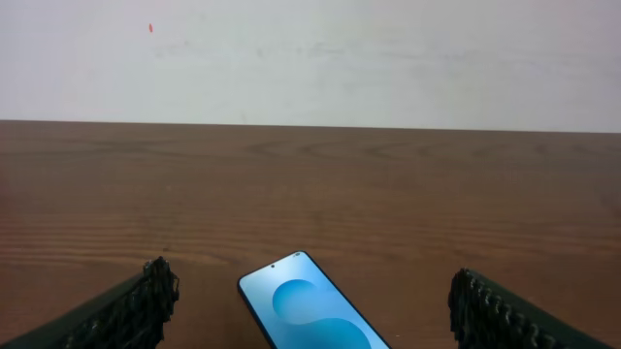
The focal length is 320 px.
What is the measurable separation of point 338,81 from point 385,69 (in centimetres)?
9.0

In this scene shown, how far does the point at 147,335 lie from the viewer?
8.4 cm

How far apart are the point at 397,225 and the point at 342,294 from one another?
13.2cm

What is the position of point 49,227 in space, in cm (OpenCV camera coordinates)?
(-29.1, 5.8, 34.5)

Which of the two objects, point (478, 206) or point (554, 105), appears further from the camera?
point (554, 105)

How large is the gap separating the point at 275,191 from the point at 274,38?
0.281 meters

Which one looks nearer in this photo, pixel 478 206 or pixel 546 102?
pixel 478 206

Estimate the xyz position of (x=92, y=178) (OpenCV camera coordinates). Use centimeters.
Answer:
(-30.2, 0.6, 42.9)

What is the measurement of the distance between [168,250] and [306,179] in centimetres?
20.4

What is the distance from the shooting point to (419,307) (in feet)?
0.933

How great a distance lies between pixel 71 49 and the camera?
0.523m

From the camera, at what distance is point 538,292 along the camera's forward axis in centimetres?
30.5

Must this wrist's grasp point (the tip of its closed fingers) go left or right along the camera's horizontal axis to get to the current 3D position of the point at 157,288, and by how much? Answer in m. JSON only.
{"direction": "left", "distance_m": 0.043}

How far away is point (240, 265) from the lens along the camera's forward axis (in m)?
0.315

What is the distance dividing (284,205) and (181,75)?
32.9 centimetres

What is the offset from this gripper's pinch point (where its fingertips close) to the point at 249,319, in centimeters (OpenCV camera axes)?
(-5.2, 8.8, 16.9)

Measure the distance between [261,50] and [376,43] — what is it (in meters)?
0.204

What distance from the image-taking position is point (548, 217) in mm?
409

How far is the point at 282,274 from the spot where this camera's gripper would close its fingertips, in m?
0.213

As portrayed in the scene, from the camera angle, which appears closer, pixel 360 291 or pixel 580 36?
pixel 360 291

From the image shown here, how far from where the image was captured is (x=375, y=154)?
1.748ft

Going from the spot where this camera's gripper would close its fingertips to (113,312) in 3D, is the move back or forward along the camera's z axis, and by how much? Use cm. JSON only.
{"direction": "back", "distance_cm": 2.6}

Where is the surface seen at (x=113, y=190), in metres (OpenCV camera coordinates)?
(-0.260, 0.020, 0.408)

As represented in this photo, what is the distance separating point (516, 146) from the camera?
23.51 inches

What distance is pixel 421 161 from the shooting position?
521 mm

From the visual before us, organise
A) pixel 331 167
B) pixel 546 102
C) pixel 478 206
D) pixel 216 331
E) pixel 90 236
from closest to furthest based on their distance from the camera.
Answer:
pixel 216 331
pixel 90 236
pixel 478 206
pixel 331 167
pixel 546 102

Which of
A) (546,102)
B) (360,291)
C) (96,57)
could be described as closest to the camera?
(360,291)
